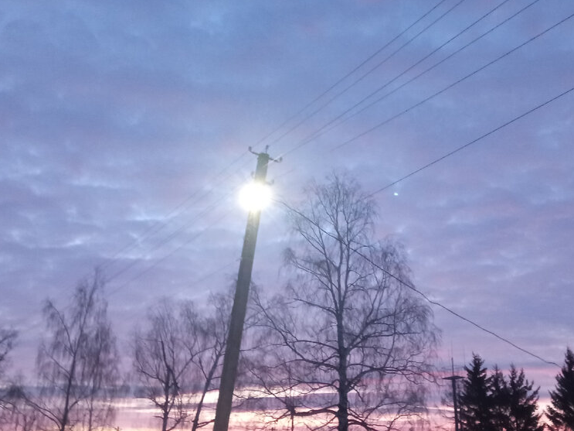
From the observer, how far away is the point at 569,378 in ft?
149

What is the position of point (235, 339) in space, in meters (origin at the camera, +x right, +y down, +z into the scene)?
(-1.09, 2.68, 14.10)

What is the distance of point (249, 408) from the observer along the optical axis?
27.5 m

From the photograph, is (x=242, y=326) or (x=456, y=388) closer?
(x=242, y=326)

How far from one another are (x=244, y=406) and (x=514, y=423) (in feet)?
88.7

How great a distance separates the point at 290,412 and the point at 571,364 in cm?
2874

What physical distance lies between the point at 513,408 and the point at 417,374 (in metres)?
23.9

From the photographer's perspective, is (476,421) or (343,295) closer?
(343,295)

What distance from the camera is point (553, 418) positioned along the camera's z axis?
45.7m

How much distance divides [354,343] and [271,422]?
15.3 feet

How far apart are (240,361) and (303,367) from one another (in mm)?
4177

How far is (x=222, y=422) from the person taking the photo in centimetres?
1365

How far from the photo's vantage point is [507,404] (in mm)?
46927

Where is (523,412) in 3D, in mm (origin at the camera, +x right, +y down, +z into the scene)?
(17227, 14342, 46405)

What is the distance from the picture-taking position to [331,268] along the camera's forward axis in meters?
28.4

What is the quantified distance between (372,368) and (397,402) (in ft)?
5.49

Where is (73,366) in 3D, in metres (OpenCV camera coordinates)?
(-13.14, 9.35, 41.25)

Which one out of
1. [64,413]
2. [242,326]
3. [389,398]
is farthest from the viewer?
[64,413]

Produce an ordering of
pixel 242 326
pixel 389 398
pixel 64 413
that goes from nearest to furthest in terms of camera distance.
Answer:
pixel 242 326
pixel 389 398
pixel 64 413

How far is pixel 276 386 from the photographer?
27.2 m

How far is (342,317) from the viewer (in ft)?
91.2

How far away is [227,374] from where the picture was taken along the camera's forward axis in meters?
14.1
